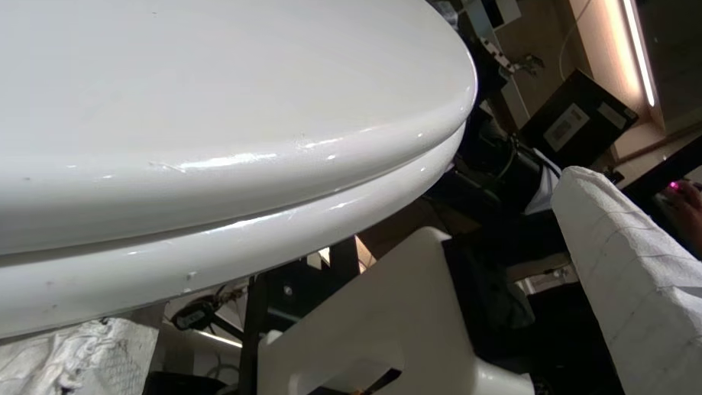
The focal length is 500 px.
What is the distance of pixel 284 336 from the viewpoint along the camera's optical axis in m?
0.470

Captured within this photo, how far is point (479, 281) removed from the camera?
322mm

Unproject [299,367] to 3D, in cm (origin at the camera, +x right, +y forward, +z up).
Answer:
(-4.6, 43.4, -15.1)

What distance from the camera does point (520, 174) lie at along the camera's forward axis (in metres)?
0.635

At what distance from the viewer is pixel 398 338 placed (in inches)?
13.86

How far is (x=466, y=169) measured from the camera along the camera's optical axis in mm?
620

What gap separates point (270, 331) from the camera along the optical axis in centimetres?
49.9

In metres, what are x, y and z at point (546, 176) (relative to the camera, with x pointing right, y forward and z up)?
(0.239, 0.621, 0.025)

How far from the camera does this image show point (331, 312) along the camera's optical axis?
0.426m

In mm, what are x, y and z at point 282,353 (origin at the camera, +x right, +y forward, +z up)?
(-65, 458, -147)

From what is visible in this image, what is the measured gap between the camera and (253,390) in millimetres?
458

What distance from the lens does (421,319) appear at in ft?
1.117
